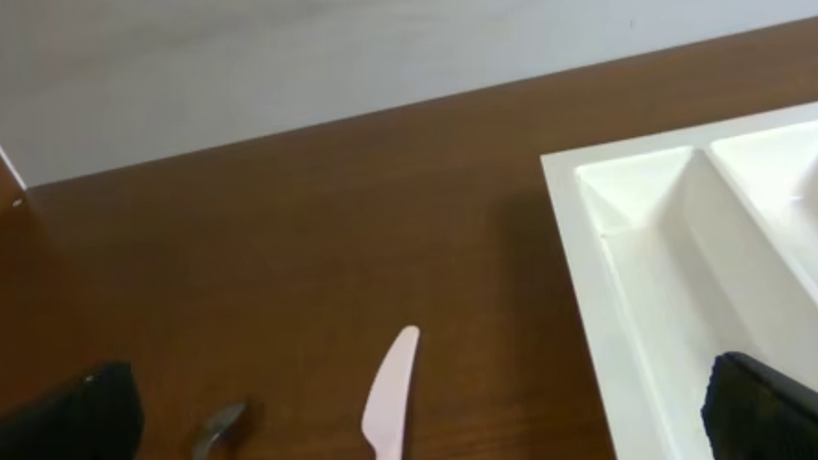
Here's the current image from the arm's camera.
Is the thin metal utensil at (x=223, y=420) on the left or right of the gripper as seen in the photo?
left
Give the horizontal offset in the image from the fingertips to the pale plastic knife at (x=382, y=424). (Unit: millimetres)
22 millimetres left
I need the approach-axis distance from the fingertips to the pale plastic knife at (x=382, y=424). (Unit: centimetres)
13.7 centimetres
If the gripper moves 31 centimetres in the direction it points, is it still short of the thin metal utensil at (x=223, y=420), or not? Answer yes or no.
no
